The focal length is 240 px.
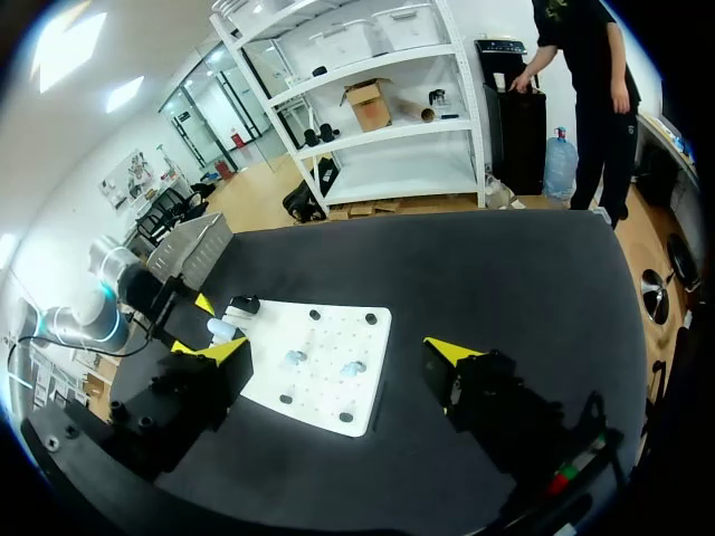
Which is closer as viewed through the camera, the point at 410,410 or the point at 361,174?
the point at 410,410

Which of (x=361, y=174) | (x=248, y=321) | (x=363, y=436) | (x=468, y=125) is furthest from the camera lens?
(x=361, y=174)

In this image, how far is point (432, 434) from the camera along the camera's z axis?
173 millimetres

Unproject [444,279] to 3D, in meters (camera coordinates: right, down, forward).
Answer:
(0.130, 0.025, 0.287)

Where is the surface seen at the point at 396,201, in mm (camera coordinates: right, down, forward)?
(363, -412, 1592)

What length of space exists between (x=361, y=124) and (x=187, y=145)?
395.2cm

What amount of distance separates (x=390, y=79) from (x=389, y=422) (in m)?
1.73

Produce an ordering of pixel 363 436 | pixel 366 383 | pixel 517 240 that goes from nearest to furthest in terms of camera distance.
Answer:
pixel 363 436, pixel 366 383, pixel 517 240

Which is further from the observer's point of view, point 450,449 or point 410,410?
point 410,410

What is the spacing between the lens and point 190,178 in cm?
381.5

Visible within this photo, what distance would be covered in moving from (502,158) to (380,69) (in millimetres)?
977

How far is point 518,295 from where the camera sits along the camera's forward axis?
227 millimetres

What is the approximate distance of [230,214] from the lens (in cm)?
265.6

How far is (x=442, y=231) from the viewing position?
13.36 inches

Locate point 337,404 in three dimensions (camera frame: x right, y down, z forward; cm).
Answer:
(-0.7, 16.1, 22.8)

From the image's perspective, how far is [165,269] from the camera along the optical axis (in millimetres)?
637

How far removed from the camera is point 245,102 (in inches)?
96.48

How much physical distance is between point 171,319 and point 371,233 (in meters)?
0.52

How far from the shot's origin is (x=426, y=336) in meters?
0.25

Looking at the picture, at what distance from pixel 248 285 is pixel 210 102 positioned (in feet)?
14.58

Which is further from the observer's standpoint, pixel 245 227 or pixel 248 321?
pixel 245 227

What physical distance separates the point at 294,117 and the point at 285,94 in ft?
5.49

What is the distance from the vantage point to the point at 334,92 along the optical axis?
4.579ft
